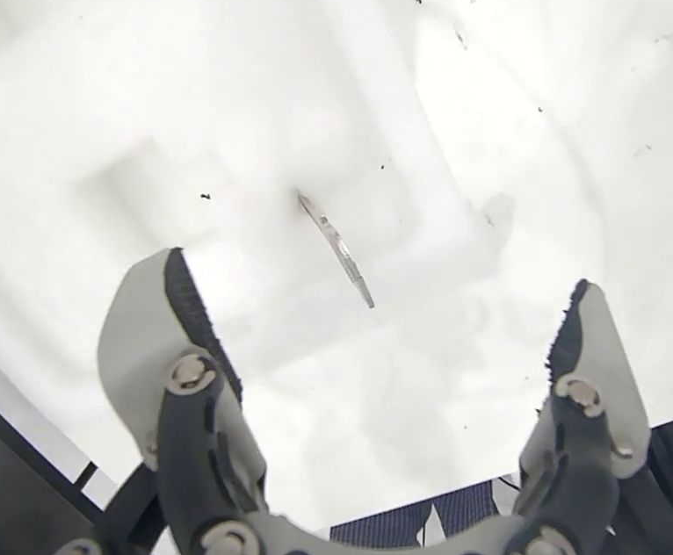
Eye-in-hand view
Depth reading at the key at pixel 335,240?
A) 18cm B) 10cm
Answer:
A
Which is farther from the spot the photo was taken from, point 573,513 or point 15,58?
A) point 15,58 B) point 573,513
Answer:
A
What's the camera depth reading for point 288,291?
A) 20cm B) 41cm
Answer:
A
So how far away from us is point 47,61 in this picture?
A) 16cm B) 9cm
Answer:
A
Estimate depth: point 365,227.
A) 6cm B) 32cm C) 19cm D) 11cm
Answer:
C
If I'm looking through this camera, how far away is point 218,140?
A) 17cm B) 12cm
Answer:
A
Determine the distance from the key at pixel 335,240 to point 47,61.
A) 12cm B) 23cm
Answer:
A
